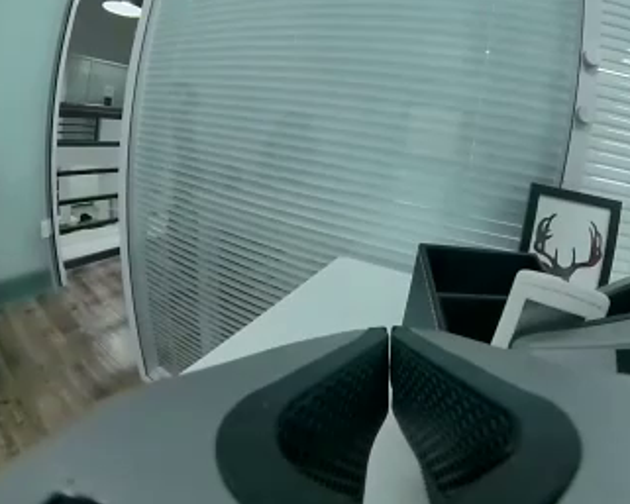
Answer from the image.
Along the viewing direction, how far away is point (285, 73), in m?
0.53 meters
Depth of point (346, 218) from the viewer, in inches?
22 inches
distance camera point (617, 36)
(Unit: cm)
23 centimeters
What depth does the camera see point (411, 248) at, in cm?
52 centimeters
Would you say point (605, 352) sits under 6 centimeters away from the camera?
no
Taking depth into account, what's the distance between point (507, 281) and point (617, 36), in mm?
462 millimeters
